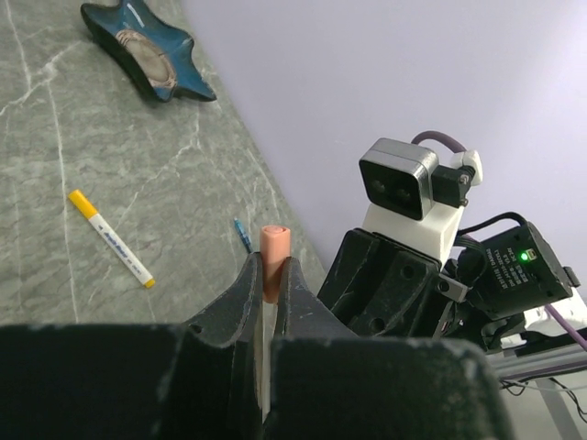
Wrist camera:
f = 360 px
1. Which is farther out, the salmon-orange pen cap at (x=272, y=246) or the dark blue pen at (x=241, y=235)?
dark blue pen
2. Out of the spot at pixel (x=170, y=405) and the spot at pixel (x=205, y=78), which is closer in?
spot at pixel (x=170, y=405)
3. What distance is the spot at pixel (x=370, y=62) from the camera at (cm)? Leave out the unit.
66.0
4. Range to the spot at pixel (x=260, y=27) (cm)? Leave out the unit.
72.6
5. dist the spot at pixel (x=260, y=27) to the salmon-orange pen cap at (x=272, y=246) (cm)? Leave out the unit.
71.7
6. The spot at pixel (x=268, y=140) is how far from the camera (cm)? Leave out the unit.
77.4
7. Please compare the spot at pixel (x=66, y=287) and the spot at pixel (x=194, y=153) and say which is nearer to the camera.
spot at pixel (x=66, y=287)
